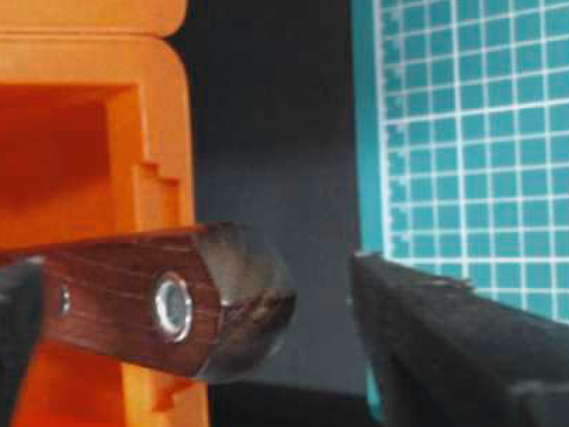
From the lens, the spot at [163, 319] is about 16.5 cm away.
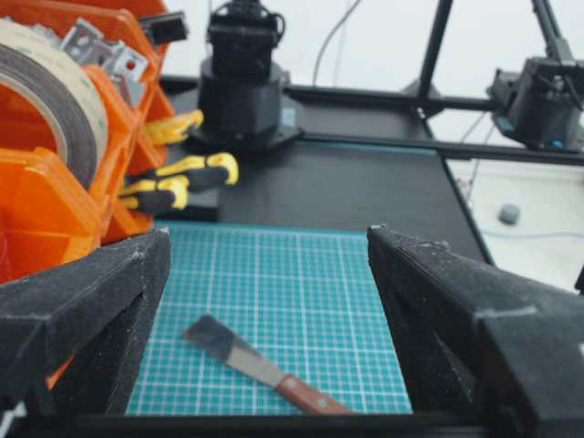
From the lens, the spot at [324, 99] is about 105.0 cm away.
